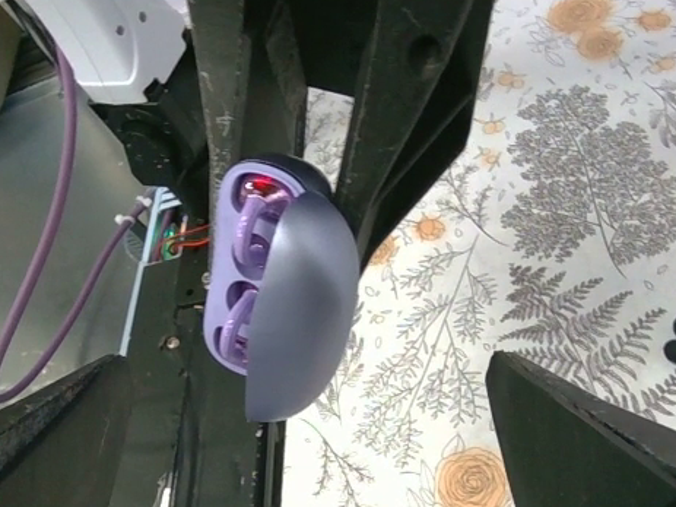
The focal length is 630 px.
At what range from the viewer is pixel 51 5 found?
13.69 inches

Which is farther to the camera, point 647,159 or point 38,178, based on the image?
point 38,178

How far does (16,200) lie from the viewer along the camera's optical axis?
2.163 ft

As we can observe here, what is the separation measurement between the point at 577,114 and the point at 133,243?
368mm

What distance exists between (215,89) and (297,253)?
57mm

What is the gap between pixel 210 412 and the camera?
0.42 metres

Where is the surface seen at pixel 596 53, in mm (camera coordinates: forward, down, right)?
(469, -143, 185)

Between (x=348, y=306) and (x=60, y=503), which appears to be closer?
(x=60, y=503)

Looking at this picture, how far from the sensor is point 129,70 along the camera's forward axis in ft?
1.22

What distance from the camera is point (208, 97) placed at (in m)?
0.17

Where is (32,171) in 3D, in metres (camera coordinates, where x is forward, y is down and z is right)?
(0.679, -0.089, -0.334)

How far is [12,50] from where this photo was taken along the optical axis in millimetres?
814

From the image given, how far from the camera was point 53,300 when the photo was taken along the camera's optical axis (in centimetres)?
54.7

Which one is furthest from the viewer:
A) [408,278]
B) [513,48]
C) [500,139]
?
[513,48]

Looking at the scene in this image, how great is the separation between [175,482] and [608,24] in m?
0.45

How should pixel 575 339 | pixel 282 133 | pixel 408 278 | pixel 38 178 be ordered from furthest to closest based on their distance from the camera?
pixel 38 178 > pixel 408 278 > pixel 575 339 > pixel 282 133

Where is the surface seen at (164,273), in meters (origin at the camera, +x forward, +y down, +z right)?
(0.507, 0.017, -0.141)

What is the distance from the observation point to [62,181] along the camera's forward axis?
0.38m

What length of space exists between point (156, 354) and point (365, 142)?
0.35m

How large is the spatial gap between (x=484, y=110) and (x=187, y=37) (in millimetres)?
219

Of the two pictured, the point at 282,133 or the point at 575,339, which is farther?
the point at 575,339

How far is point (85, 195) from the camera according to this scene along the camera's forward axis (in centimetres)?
61.6

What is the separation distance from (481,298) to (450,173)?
107 mm
